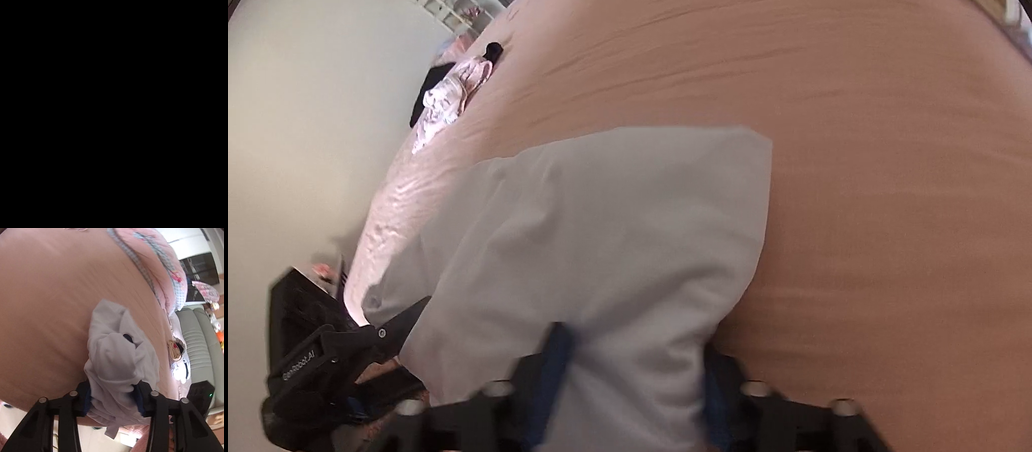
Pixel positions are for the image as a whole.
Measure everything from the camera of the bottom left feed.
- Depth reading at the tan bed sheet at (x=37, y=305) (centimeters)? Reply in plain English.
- It's about 9.3 cm away.
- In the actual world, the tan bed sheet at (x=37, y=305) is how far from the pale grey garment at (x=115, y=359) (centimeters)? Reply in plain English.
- The distance is about 10.2 cm.
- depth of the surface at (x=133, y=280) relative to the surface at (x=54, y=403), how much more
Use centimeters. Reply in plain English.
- It's 34.4 cm farther away.
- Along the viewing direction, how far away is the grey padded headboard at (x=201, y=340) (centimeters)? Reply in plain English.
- Depth: 92.8 cm.
